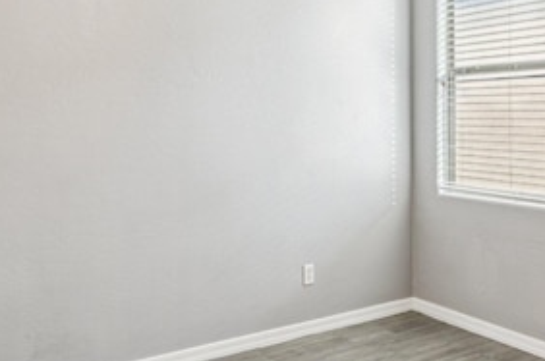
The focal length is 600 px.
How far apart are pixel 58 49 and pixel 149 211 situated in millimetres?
882

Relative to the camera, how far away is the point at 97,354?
9.46 feet

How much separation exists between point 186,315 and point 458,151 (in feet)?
6.17

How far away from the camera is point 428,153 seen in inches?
151

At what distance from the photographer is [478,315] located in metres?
3.61

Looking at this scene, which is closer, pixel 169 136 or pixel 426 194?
pixel 169 136

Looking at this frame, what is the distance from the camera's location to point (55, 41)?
2.63m

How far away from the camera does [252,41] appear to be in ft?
10.5

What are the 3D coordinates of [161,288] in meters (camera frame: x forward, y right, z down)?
(3.03, -0.55, 0.52)

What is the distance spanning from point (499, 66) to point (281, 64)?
4.04 ft

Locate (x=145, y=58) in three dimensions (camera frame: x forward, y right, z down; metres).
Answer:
(2.87, -0.62, -0.60)

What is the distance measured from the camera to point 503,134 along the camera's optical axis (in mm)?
3430

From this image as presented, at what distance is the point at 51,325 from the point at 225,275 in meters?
0.90

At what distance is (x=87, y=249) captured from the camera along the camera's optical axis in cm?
281

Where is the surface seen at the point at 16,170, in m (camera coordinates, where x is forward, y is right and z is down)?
(2.60, -1.11, -0.05)

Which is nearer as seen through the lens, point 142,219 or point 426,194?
point 142,219

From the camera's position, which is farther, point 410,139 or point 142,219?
point 410,139

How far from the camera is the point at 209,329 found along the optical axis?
321 centimetres

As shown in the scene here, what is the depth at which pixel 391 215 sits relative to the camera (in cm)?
387

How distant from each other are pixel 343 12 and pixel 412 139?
0.96m

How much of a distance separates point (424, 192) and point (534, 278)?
848mm
